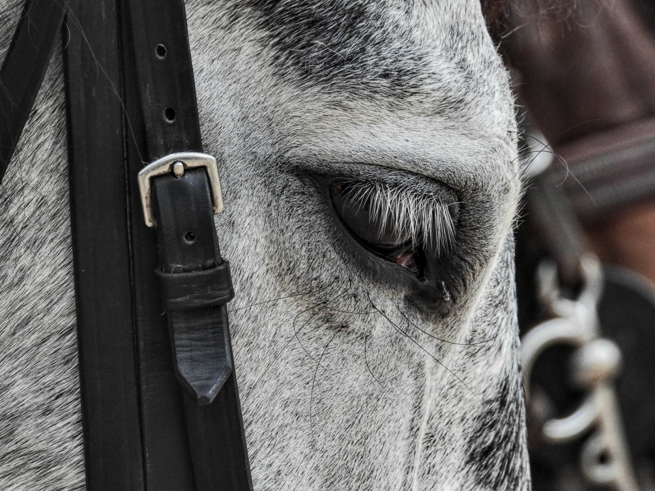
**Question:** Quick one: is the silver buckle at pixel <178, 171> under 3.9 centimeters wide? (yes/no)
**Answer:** Yes

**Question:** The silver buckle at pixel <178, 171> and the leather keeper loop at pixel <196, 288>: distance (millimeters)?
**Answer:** Around 35 millimeters

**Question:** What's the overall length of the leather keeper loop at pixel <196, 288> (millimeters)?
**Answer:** Around 21 millimeters

